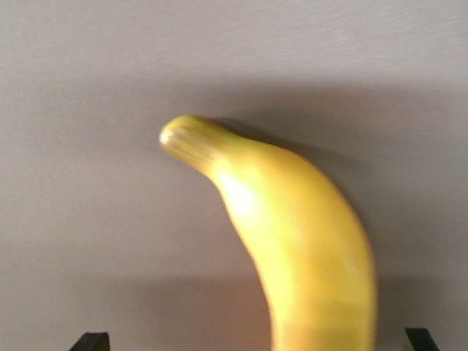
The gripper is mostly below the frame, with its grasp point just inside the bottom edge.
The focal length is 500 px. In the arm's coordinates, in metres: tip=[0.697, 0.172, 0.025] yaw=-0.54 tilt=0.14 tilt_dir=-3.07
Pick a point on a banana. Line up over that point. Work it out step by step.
Banana: pixel (306, 277)
Going straight down, the gripper lands at: (264, 325)
Error right in the picture ≈ 0.015 m
Error up in the picture ≈ 0.020 m
Picture right, in the arm's axes = (cos(yaw), sin(yaw)) = (cos(-0.54), sin(-0.54)) = (0.858, -0.514)
Picture up, in the arm's axes = (-sin(yaw), cos(yaw)) = (0.514, 0.858)
Move = error right × picture right + error up × picture up = 0.015 × (0.858, -0.514) + 0.020 × (0.514, 0.858) = (0.023, 0.009) m
Target = tip + move = (0.697, 0.172) + (0.023, 0.009) = (0.720, 0.181) m
Distance to move = √(0.023² + 0.009²) = 0.025 m
Lined up to begin with (within 0.02 m)? 0.025 ≥ 0.02, so no
